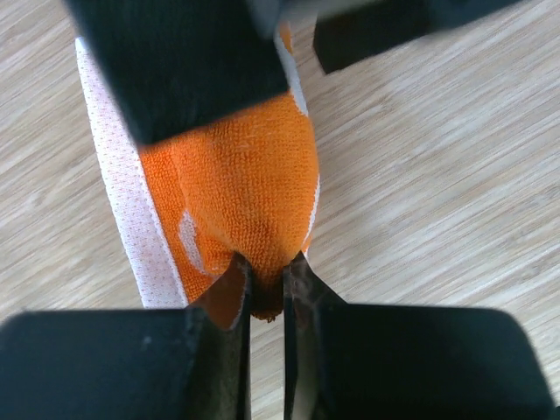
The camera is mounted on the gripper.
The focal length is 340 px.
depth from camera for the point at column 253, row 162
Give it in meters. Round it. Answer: 0.11 meters.
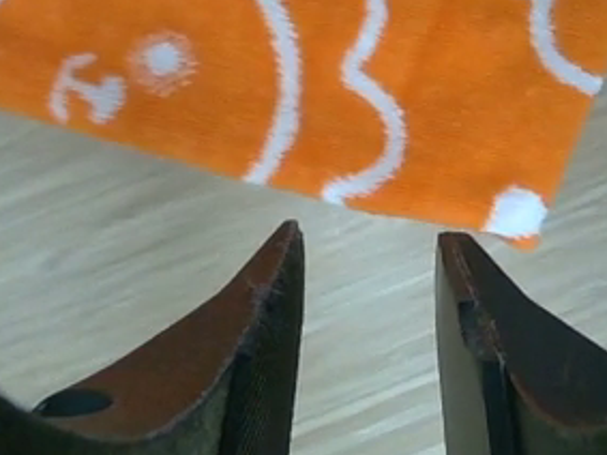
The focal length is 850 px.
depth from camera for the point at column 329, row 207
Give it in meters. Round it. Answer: 0.27 meters.
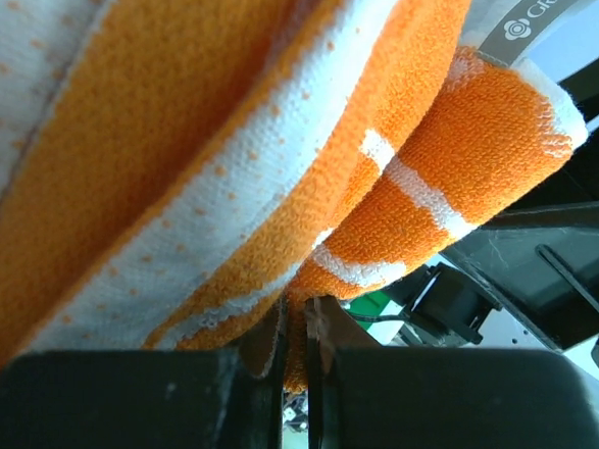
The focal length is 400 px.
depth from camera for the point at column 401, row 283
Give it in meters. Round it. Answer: 0.48 meters.
